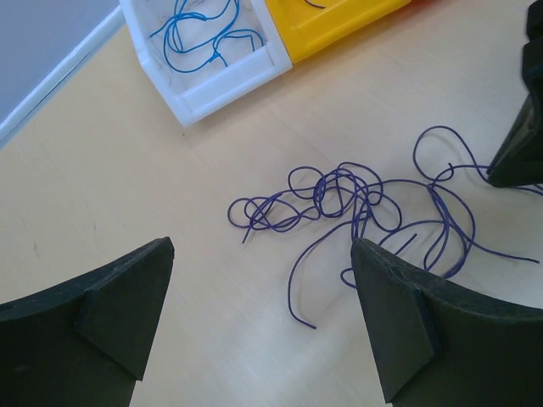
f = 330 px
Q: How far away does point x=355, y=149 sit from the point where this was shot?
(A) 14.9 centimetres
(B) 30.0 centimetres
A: B
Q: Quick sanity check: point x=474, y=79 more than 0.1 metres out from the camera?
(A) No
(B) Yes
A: B
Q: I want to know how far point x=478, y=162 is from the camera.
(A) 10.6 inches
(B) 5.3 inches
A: A
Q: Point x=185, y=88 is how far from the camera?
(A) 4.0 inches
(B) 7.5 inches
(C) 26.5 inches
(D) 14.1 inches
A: D
